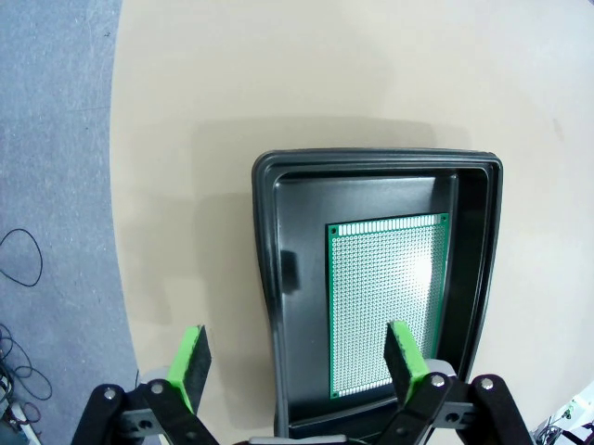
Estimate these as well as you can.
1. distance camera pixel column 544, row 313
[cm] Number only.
26.4
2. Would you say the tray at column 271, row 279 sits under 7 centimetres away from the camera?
No
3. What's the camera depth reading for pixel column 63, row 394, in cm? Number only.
96.8
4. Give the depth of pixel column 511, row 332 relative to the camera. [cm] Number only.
25.1
